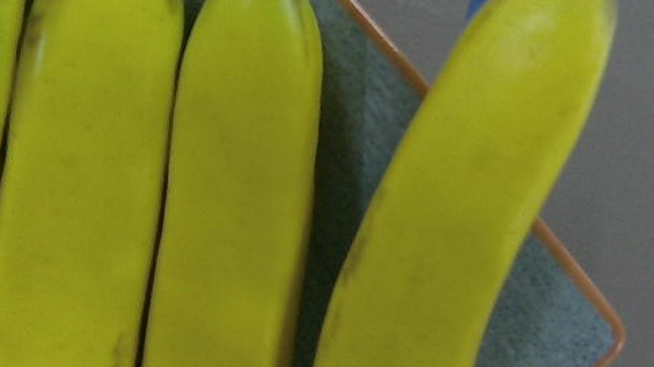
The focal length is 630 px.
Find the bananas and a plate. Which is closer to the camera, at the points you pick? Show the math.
Bananas: at (232, 217), depth ≈ 14.7 cm
Plate: at (354, 111), depth ≈ 17.6 cm
Comparison: 14.7 < 17.6
Closer to the camera: bananas
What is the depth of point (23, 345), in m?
0.135
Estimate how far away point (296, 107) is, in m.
0.149
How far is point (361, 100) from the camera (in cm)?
17.5
